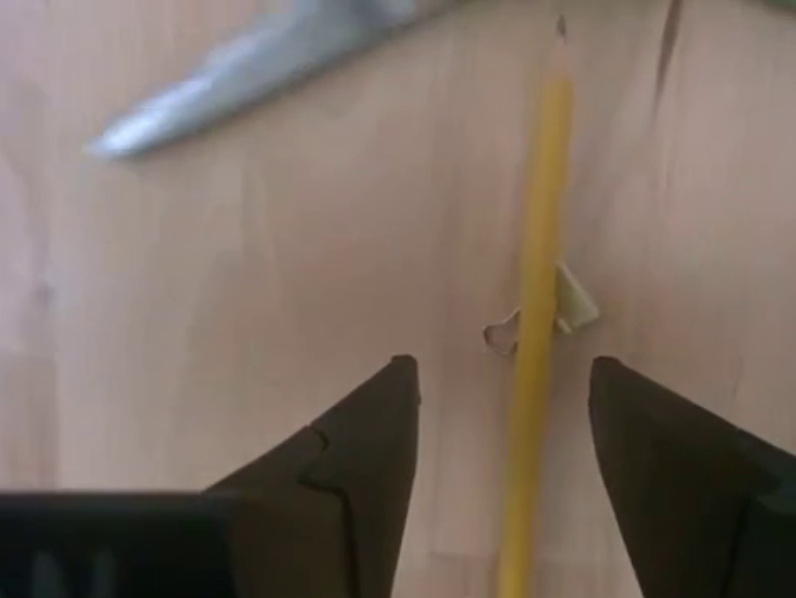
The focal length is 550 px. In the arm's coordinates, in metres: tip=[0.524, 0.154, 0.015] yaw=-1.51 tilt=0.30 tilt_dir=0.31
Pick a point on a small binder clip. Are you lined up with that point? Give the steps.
Small binder clip: at (566, 305)
Where the gripper would land: (507, 381)
Offset right in the picture ≈ 0.013 m
Offset up in the picture ≈ 0.017 m
Picture right, in the arm's axes = (cos(yaw), sin(yaw)) = (cos(-1.51), sin(-1.51)) = (0.061, -0.998)
Picture up, in the arm's axes = (-sin(yaw), cos(yaw)) = (0.998, 0.061)
Move = offset right × picture right + offset up × picture up = 0.013 × (0.061, -0.998) + 0.017 × (0.998, 0.061) = (0.018, -0.012) m
New position = tip + move = (0.524, 0.154) + (0.018, -0.012) = (0.542, 0.142) m
Length of the move = √(0.018² + (-0.012)²) = 0.022 m
Lined up (within 0.02 m)? 0.022 ≥ 0.02, so no
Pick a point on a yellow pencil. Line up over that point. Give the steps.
Yellow pencil: at (541, 254)
Where the gripper would land: (507, 381)
Offset right in the picture ≈ 0.007 m
Offset up in the picture ≈ 0.029 m
Picture right, in the arm's axes = (cos(yaw), sin(yaw)) = (cos(-1.51), sin(-1.51)) = (0.061, -0.998)
Picture up, in the arm's axes = (-sin(yaw), cos(yaw)) = (0.998, 0.061)
Move = offset right × picture right + offset up × picture up = 0.007 × (0.061, -0.998) + 0.029 × (0.998, 0.061) = (0.029, -0.005) m
New position = tip + move = (0.524, 0.154) + (0.029, -0.005) = (0.553, 0.149) m
Length of the move = √(0.029² + (-0.005)²) = 0.029 m
Lined up already (within 0.02 m)? 0.029 ≥ 0.02, so no
